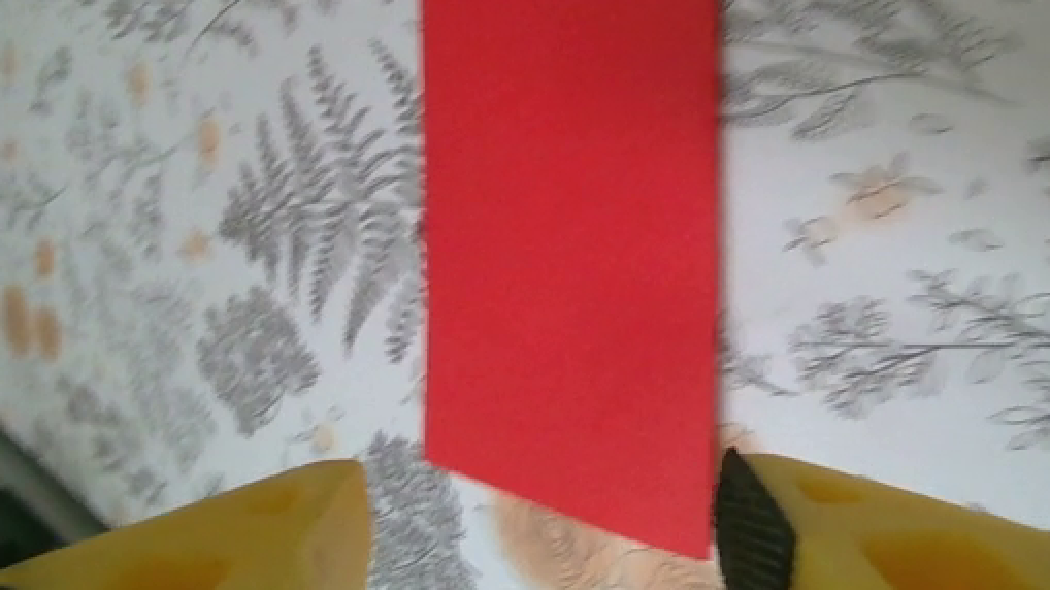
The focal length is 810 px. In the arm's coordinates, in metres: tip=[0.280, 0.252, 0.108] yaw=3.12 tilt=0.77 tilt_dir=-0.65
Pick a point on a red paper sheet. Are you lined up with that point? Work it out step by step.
Red paper sheet: at (570, 77)
Going straight down, the gripper lands at: (824, 345)
Error right in the image ≈ -0.062 m
Error up in the image ≈ 0.061 m
Image right, in the arm's axes = (cos(yaw), sin(yaw)) = (cos(3.12), sin(3.12)) = (-1.000, 0.022)
Image up, in the arm's axes = (-sin(yaw), cos(yaw)) = (-0.022, -1.000)
Move = error right × image right + error up × image up = -0.062 × (-1.000, 0.022) + 0.061 × (-0.022, -1.000) = (0.061, -0.062) m
New position = tip + move = (0.280, 0.252) + (0.061, -0.062) = (0.341, 0.190) m
Distance to move = √(0.061² + (-0.062)²) = 0.087 m
Lined up (within 0.02 m)? 0.087 ≥ 0.02, so no
